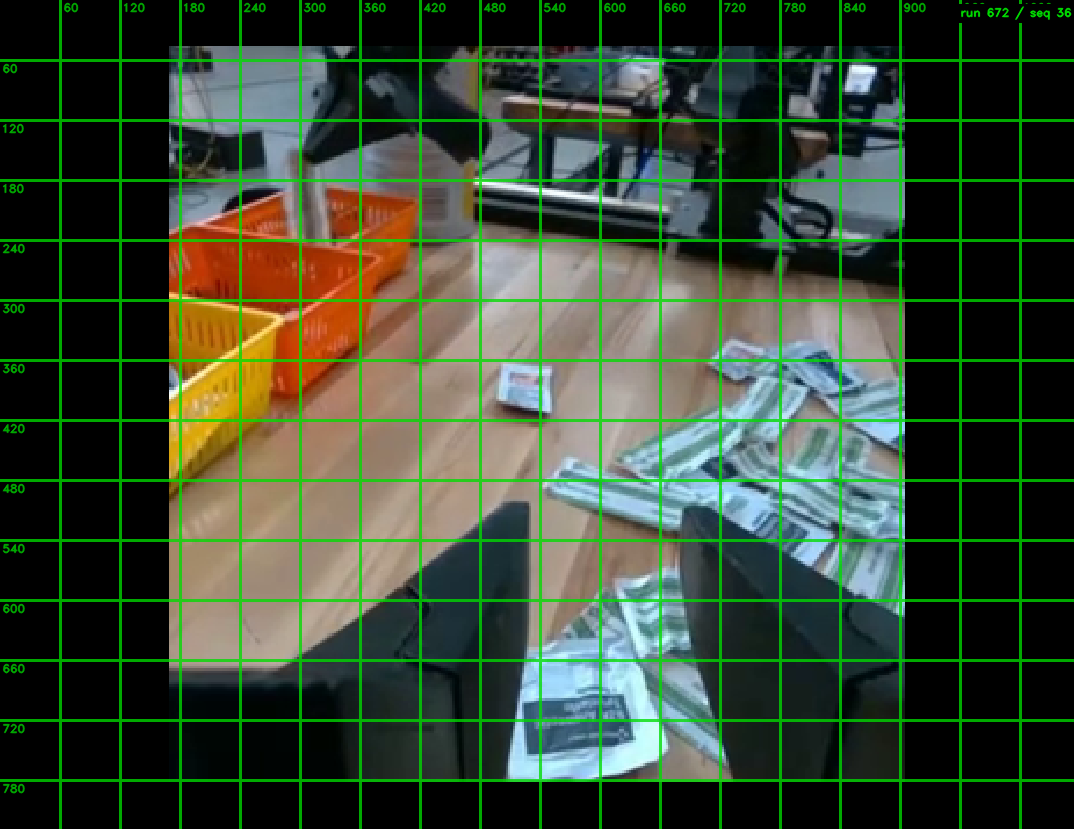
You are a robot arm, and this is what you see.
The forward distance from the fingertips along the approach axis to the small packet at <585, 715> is 9.2 centimetres.
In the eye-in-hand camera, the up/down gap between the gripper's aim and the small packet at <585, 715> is 11.9 centimetres down.
